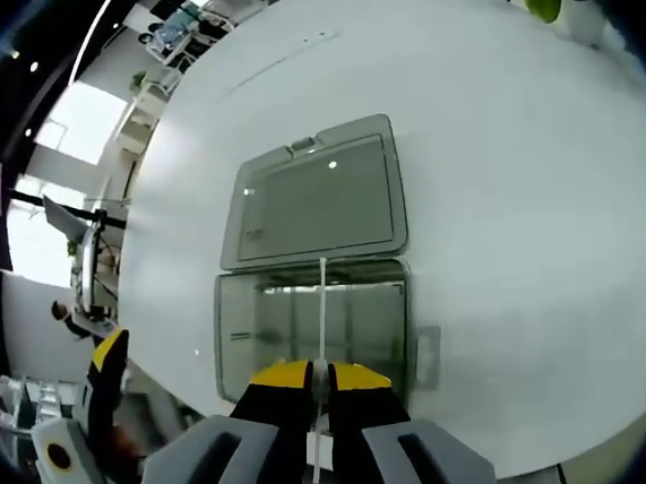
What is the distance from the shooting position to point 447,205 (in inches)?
6.31

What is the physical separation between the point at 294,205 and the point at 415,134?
12.4 cm

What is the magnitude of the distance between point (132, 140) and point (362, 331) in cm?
473.0

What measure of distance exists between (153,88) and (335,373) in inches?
153.54

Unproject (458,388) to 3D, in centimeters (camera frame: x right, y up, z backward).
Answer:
(9.6, -10.1, -12.5)

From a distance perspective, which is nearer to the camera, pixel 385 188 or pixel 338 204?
pixel 385 188

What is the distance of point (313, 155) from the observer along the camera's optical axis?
7.83 inches

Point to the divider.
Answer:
(320, 301)

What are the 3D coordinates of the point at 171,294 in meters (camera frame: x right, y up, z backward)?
(-0.242, -0.081, -0.321)

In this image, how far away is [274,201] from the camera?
0.209 m

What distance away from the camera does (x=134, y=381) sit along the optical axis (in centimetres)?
112.3

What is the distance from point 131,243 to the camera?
19.43 inches

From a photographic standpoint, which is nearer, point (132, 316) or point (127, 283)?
point (132, 316)

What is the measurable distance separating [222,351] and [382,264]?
15.6 centimetres

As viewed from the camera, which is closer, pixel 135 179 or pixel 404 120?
pixel 404 120

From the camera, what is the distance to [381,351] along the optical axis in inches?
6.24

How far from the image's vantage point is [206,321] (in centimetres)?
26.2

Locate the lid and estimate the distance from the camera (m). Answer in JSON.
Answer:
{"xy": [320, 199], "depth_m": 0.185}

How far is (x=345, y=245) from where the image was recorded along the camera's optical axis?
16.1 centimetres
